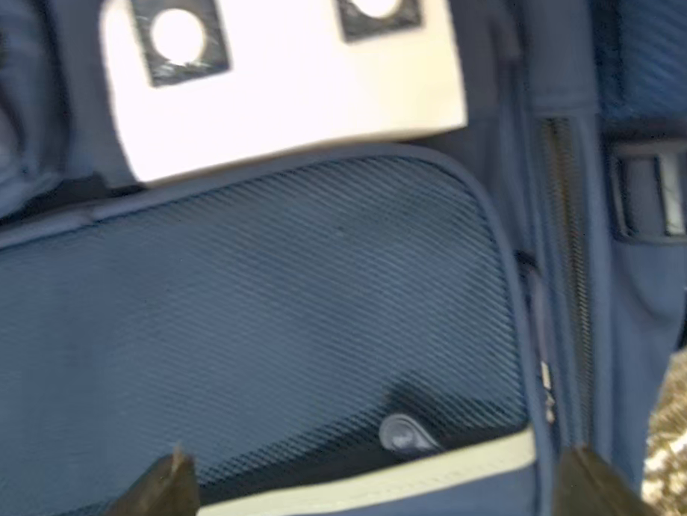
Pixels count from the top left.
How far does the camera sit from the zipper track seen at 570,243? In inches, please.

~6.2 inches.

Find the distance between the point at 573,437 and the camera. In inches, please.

~6.8 inches.

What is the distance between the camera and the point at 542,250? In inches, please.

~6.3 inches.

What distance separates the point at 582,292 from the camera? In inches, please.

~6.4 inches.

